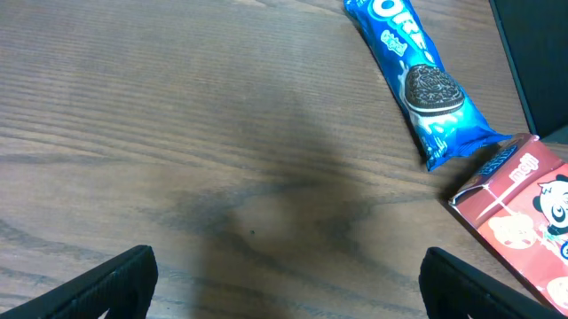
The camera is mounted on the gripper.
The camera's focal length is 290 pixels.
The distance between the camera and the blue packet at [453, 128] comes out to 20 cm.
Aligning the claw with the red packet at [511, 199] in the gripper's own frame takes 14 cm right and 3 cm down.
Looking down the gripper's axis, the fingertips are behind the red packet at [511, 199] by 8 cm.
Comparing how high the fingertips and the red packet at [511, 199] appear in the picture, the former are lower.
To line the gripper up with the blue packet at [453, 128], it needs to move 12 cm right.
